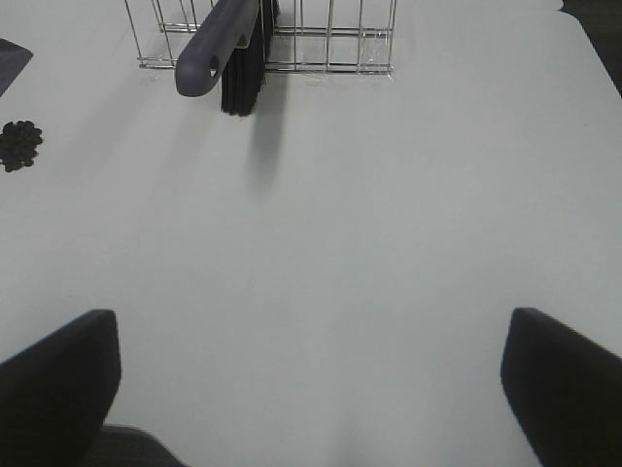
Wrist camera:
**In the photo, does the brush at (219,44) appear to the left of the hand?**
yes

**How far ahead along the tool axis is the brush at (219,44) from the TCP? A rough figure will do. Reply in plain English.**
The forward distance from the fingertips along the approach axis to the brush at (219,44) is 11 inches.

